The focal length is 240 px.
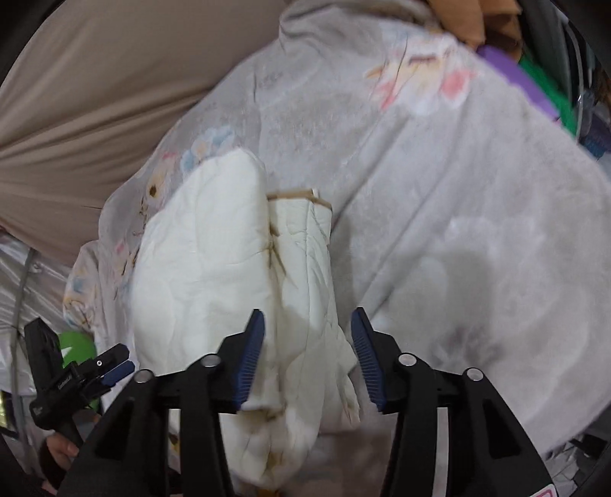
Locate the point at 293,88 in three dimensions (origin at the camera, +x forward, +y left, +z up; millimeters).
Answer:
(361, 27, 314)

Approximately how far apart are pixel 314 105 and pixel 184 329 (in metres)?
0.36

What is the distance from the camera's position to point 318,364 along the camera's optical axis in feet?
0.42

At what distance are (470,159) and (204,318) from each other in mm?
270

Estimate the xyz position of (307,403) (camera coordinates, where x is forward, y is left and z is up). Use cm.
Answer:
(11.4, 0.0, -8.2)

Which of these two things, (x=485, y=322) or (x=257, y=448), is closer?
(x=257, y=448)

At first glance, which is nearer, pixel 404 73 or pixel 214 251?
pixel 214 251

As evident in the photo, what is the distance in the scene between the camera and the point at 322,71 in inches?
13.27

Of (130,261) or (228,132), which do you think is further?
(130,261)

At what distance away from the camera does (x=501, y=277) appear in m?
0.14

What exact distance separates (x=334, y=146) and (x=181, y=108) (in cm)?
56.1

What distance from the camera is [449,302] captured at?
16.2cm

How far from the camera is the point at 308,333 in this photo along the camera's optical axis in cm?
13.4

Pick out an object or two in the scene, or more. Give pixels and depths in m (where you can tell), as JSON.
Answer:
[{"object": "beige sheet", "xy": [96, 77]}, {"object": "floral blanket", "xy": [458, 191], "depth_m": 0.181}]

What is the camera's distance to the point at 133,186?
24.70 inches

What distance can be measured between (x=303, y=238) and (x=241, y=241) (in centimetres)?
4.2

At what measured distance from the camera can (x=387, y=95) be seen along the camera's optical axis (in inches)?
10.06

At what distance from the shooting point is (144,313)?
17.7cm
